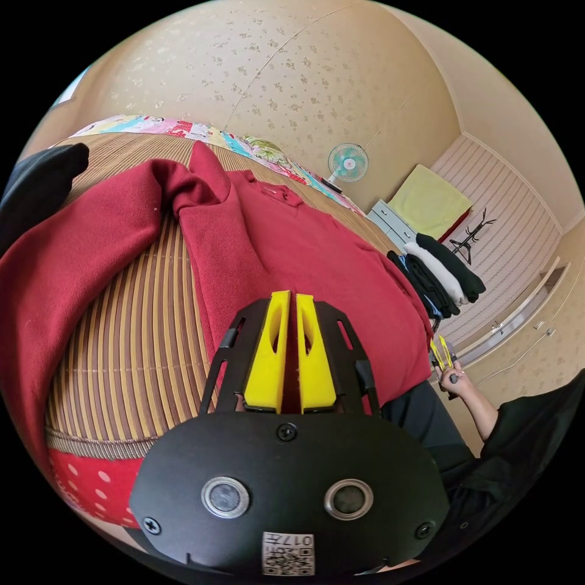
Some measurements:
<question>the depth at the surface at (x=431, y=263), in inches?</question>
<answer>25.4</answer>
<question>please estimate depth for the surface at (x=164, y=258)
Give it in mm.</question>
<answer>148</answer>
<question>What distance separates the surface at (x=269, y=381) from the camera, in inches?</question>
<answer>2.7</answer>
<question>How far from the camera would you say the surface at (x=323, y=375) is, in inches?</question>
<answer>2.8</answer>
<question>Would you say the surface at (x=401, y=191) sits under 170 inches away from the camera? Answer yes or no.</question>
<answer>Yes</answer>
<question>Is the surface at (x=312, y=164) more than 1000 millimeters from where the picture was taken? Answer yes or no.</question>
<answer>Yes</answer>
